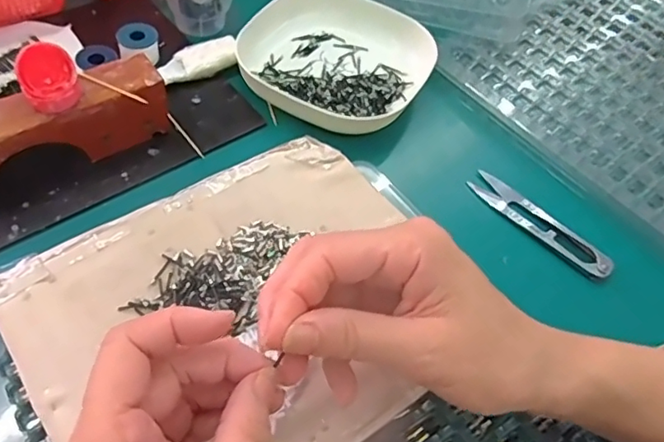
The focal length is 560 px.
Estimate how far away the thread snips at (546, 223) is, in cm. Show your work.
Opposite edges: (468, 181), (605, 278)
Actual size ≈ 11.4 cm
Apparent size = sqrt((605 - 468)^2 + (278 - 181)^2) = 168 px
Depth = focal length * actual size / apparent size = 560 * 11.4 / 168 = 38.0 cm
